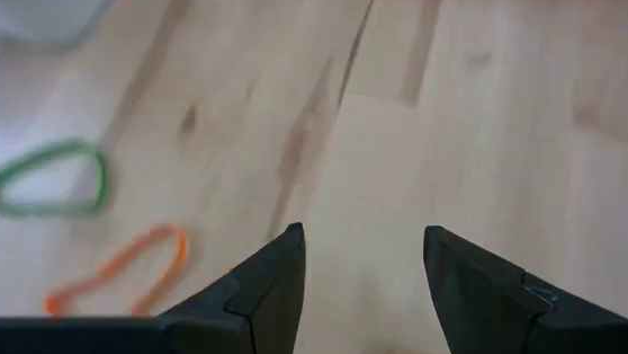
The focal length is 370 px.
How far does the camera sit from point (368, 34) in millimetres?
232

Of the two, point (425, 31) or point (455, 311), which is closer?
point (455, 311)

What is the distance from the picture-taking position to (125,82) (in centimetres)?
23.3

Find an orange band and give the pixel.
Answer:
(122,270)

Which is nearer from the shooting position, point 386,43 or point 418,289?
point 418,289

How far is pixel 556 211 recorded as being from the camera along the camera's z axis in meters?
0.185

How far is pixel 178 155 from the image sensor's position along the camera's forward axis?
21.3 cm

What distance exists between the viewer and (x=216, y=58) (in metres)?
0.234

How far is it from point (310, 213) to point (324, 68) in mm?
92

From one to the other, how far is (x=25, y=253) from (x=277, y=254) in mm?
187

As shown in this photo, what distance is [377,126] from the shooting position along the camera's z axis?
0.209 m

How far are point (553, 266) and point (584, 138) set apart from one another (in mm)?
78

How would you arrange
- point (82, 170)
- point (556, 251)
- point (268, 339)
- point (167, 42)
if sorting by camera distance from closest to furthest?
point (268, 339) → point (556, 251) → point (82, 170) → point (167, 42)

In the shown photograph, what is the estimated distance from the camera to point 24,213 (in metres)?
0.208

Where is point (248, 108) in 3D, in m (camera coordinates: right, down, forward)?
(-0.039, -0.041, 0.220)

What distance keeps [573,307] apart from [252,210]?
0.525 ft

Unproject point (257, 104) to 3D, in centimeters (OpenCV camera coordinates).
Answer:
(-3.4, -4.4, 22.1)

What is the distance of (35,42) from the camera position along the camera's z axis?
0.783 ft
